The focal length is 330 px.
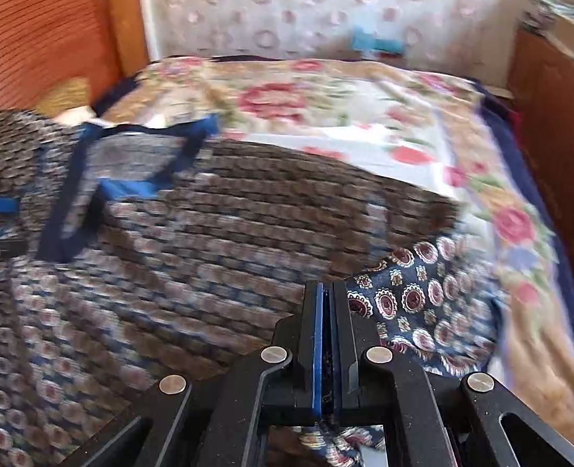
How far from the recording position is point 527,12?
1.107 m

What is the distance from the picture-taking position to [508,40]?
136.1cm

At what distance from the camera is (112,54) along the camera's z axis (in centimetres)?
116.3

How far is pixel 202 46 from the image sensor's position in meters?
1.806

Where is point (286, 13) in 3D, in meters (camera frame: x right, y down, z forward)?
(-0.034, -1.245, 1.588)

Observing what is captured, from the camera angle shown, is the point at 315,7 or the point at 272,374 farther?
the point at 315,7

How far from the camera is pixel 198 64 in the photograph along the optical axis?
4.543 feet

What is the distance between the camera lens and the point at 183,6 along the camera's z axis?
163.3 cm

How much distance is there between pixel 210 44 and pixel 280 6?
508mm

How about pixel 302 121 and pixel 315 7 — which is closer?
pixel 302 121

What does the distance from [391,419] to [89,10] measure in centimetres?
147.9

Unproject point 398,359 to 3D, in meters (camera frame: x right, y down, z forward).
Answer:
(0.026, 0.031, 0.073)

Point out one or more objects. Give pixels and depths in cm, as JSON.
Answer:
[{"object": "flowered bed", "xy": [327, 104], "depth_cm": 109.7}]

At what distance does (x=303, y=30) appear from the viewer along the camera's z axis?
1.642 meters

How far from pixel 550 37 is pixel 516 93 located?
0.398 meters

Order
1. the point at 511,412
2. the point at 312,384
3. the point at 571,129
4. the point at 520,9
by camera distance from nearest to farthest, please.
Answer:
the point at 511,412 < the point at 312,384 < the point at 571,129 < the point at 520,9

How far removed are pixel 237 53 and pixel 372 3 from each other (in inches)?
33.81

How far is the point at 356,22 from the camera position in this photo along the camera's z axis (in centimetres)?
154.6
